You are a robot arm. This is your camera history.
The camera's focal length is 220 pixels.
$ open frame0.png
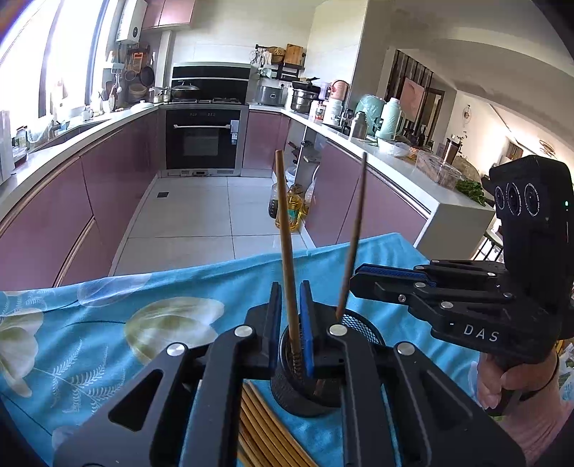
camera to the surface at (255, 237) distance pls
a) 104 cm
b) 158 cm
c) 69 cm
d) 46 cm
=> b)
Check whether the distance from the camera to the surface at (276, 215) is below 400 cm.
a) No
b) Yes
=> b)
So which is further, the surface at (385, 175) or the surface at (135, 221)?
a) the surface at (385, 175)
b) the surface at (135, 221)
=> b)
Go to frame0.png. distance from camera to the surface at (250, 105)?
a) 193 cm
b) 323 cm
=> a)
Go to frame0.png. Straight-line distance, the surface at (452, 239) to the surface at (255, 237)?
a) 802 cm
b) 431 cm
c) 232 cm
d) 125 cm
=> d)
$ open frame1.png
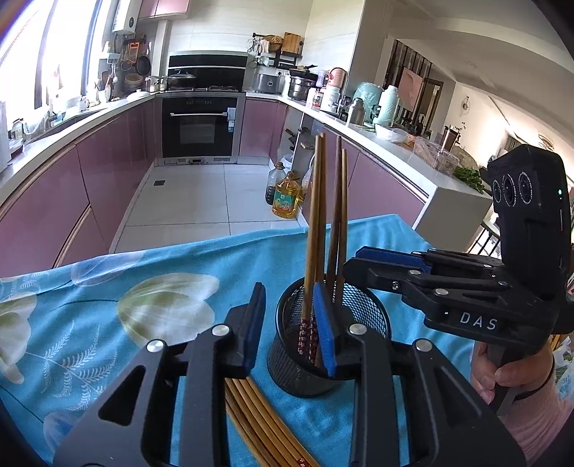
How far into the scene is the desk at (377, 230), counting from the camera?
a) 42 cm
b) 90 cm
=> a)
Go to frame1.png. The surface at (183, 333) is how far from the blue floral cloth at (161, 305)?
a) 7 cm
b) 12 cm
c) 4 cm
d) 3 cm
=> c)
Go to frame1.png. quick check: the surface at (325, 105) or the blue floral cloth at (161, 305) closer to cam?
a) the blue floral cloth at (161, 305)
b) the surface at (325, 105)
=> a)
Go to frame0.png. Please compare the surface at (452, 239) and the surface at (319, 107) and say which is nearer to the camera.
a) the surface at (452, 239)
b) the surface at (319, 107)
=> a)
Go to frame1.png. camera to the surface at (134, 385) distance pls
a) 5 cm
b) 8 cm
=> a)
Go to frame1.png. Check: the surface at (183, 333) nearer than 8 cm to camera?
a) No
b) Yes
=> a)
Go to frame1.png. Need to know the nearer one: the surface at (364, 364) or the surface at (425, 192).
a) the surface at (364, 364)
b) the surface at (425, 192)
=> a)
